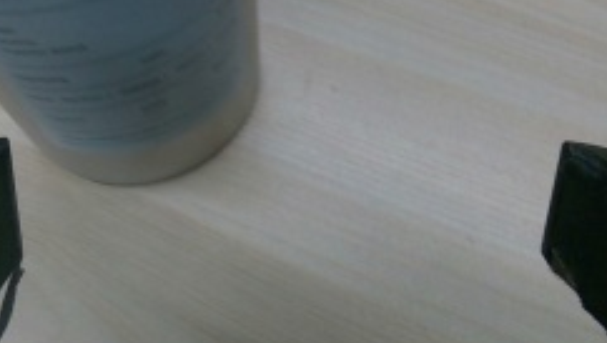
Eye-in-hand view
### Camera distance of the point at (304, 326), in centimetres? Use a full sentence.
In camera coordinates, the point at (304, 326) has a depth of 16.4 centimetres.

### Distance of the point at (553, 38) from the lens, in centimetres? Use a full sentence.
The point at (553, 38) sits 21.0 centimetres from the camera.

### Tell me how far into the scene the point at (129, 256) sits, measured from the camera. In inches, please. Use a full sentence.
From the lens, the point at (129, 256) is about 6.6 inches away.

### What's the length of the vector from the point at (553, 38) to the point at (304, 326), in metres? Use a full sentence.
The segment joining the point at (553, 38) and the point at (304, 326) has a length of 0.139 metres.

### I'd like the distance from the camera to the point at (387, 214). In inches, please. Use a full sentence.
Measured from the camera, the point at (387, 214) is 7.1 inches away.

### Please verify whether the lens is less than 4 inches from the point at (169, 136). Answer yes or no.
no

